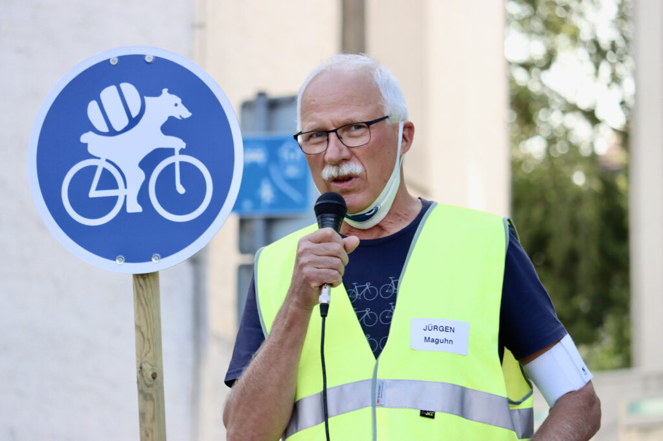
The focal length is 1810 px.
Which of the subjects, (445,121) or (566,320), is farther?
(566,320)

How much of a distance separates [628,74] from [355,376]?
30.6m

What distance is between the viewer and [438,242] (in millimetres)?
5238

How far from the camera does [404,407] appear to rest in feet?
15.6

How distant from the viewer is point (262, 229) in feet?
32.3

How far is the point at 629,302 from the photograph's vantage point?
3684cm

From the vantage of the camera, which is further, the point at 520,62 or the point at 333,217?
the point at 520,62

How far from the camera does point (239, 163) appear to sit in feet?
17.3

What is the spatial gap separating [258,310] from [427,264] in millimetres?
523

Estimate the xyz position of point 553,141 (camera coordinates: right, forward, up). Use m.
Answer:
(4.21, 34.28, 1.49)

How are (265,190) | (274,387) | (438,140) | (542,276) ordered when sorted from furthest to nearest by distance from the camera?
(542,276)
(438,140)
(265,190)
(274,387)

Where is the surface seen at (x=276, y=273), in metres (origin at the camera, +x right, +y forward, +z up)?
(-0.16, 5.40, -0.16)

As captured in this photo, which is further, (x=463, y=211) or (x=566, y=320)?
(x=566, y=320)

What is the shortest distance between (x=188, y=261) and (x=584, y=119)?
972 inches

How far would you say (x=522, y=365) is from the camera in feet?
16.4

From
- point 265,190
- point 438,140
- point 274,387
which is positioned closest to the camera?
point 274,387

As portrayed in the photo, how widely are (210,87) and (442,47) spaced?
12.3 meters

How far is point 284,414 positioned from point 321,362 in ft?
0.57

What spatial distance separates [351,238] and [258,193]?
204 inches

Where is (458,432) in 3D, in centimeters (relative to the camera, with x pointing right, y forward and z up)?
(33, 470, -55)

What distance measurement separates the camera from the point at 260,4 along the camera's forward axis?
11.7 meters

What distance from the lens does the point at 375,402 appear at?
189 inches

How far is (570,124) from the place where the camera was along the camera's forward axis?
3431cm
